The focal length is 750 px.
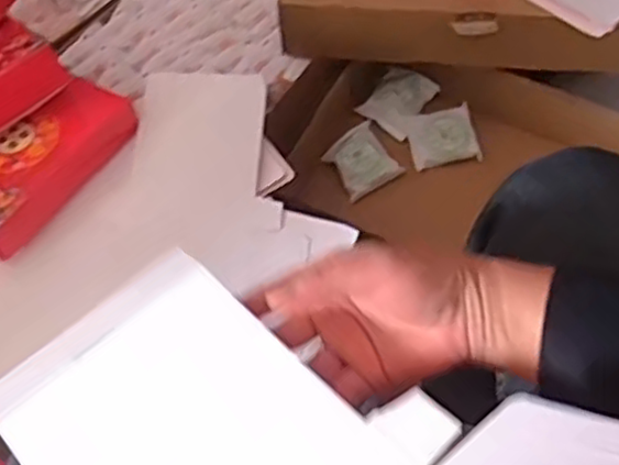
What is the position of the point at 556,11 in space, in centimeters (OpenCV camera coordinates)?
(29.0, -25.9, 87.8)

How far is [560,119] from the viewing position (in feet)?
3.444

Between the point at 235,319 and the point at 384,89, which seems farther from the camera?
the point at 384,89

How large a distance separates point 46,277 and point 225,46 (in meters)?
0.470

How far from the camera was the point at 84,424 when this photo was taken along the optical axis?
367 mm

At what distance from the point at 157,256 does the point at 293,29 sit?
35.8 cm

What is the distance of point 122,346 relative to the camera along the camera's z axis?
39.2 centimetres

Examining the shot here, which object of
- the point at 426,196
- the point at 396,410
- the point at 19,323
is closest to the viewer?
the point at 396,410

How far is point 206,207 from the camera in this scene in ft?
2.485

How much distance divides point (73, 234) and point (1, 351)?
0.129m

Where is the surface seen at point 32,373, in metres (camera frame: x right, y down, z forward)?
(-0.138, 0.070, 0.381)

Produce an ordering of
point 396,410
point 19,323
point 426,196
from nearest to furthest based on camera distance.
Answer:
point 396,410, point 19,323, point 426,196

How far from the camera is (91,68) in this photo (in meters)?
1.031

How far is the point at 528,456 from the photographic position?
0.950 feet

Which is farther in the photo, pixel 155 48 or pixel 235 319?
pixel 155 48

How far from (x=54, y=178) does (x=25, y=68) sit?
0.108 metres

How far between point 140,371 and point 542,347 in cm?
20.2

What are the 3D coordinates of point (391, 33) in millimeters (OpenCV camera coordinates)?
(102, -244, 931)

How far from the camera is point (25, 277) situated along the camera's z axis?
71.9 cm

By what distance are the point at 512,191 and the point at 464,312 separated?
13.7 centimetres

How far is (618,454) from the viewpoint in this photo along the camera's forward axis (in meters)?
0.259

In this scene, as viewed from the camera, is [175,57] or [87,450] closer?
[87,450]

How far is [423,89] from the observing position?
1.069 metres
